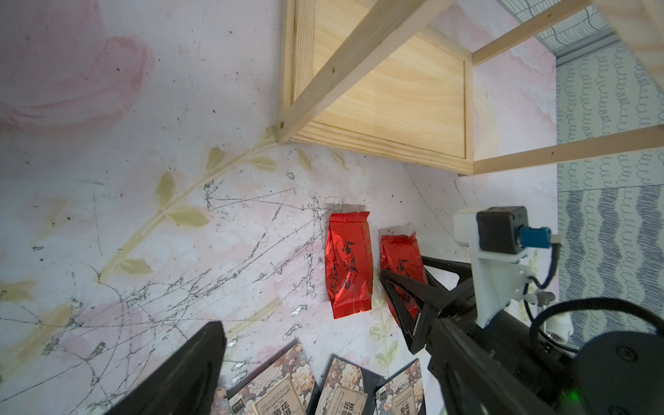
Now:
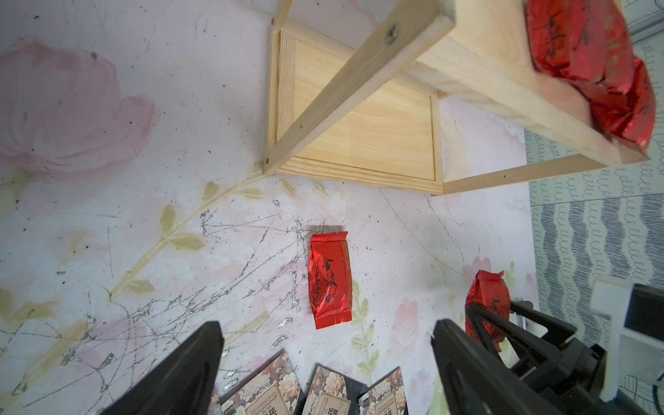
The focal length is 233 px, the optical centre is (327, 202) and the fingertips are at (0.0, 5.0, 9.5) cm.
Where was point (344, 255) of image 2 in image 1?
[365, 238]
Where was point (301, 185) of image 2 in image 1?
[318, 156]
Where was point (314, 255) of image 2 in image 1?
[333, 237]
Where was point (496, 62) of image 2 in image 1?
out of view
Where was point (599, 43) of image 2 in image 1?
out of view
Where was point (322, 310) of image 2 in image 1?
[340, 297]
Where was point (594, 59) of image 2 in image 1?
out of view
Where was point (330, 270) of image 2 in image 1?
[350, 254]
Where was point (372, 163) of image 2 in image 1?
[398, 134]
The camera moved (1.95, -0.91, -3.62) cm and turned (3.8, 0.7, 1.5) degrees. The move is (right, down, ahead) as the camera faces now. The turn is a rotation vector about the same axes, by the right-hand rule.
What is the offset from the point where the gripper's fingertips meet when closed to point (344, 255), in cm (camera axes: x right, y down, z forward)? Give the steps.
In image 1: (365, 238)
Lens distortion: small
Corrected for the turn = (365, 238) rotated by (-3.8, -0.7, -1.5) degrees = (364, 253)
Disparity in x = 364 − 344 = 20 px
Pixels from centre = 364 − 327 = 37 px
Depth = (focal length × move right − pixels from centre × move ahead) ÷ disparity = (233 × 1.95 − 37 × (-3.62)) ÷ 20 = (454.35 − (-133.94)) ÷ 20 = 588.29 ÷ 20 = 29.4 cm
Right of the camera ≈ 2.1 cm
Down from the camera ≈ 6.3 cm
From the fingertips = (right, down, depth) − fingertips = (2.1, 6.3, 29.4) − (0.0, 5.0, 9.5) = (2.1, 1.3, 19.9) cm
Between the fingers? no
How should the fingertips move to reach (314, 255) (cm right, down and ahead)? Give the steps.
In image 1: (333, 237)
Lens distortion: small
Corrected for the turn = (333, 237) rotated by (-3.8, -0.7, -1.5) degrees = (331, 253)
Disparity in x = 331 − 314 = 17 px
Pixels from centre = 331 − 327 = 4 px
Depth = (focal length × move right − pixels from centre × move ahead) ÷ disparity = (233 × 1.95 − 4 × (-3.62)) ÷ 17 = (454.35 − (-14.48)) ÷ 17 = 468.83 ÷ 17 = 27.6 cm
Right of the camera ≈ -1.5 cm
Down from the camera ≈ 5.9 cm
From the fingertips = (right, down, depth) − fingertips = (-1.5, 5.9, 27.6) − (0.0, 5.0, 9.5) = (-1.5, 0.9, 18.1) cm
Between the fingers? no
